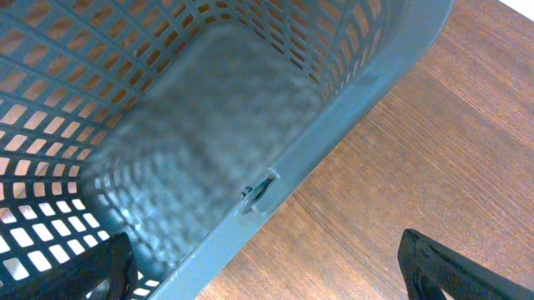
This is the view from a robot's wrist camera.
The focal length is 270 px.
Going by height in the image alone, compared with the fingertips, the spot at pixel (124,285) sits lower.
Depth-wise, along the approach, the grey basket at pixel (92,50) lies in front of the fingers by 24.0 centimetres.
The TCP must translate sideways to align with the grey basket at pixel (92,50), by 19.2 centimetres left.
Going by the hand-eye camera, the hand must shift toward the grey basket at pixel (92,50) up.
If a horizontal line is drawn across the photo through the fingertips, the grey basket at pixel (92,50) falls above it.
